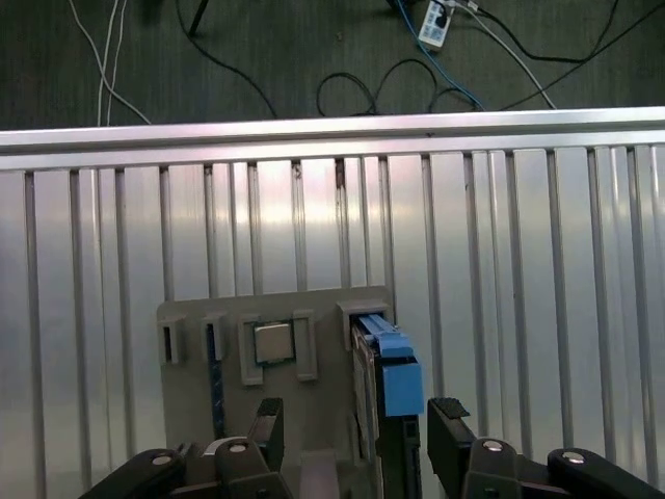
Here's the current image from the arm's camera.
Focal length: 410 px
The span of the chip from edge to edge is 3.2 centimetres.
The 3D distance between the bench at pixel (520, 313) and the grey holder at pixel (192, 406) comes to 30.9 centimetres.
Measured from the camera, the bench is 38.5 centimetres away.
